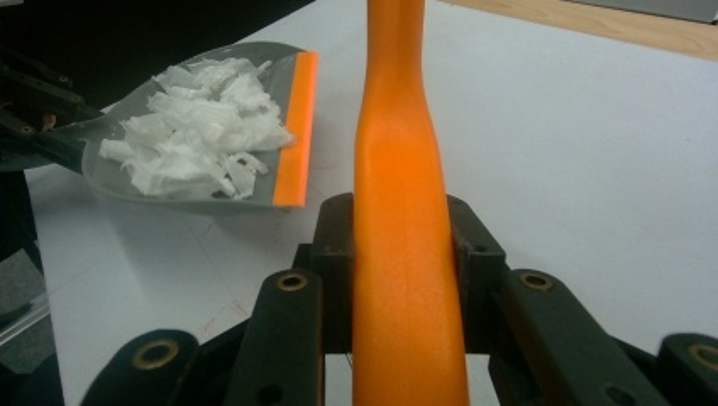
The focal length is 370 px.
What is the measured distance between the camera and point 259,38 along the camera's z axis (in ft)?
1.605

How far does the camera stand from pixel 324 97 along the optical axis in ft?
1.207

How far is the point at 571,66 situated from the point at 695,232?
0.594 ft

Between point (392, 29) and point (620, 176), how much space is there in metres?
0.209

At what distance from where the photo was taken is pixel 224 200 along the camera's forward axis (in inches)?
8.13

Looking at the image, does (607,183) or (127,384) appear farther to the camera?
(607,183)

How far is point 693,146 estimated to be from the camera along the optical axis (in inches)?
9.52

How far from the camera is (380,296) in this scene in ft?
0.253

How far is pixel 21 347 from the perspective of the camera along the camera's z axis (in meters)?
1.024

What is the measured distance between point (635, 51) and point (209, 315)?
40.2 centimetres

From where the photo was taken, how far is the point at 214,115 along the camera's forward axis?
0.232 meters

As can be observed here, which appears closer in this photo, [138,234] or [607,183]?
[607,183]

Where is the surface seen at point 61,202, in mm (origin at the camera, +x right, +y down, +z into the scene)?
(-276, 0, 340)

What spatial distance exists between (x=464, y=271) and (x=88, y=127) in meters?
0.295

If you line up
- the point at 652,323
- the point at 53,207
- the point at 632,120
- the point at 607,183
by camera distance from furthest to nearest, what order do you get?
1. the point at 53,207
2. the point at 632,120
3. the point at 607,183
4. the point at 652,323

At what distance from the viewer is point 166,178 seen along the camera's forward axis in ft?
0.713

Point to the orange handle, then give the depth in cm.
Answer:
(403, 210), 8.8 cm

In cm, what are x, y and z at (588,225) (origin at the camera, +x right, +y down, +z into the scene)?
(13.8, 1.4, 21.9)
